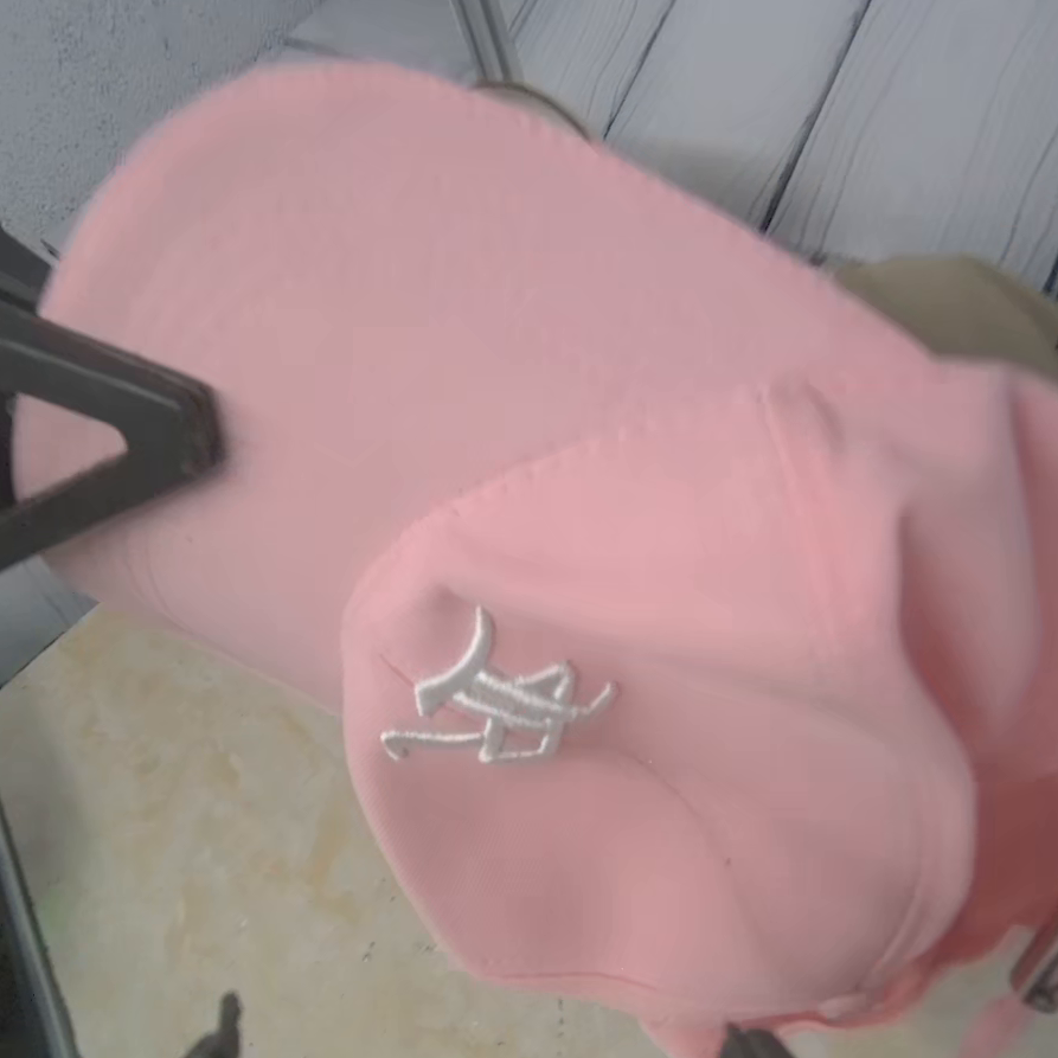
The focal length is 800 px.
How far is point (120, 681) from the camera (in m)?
0.619
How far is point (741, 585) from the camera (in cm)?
12.7
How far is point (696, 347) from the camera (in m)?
0.129
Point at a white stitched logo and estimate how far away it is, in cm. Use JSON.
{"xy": [517, 705], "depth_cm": 15.5}
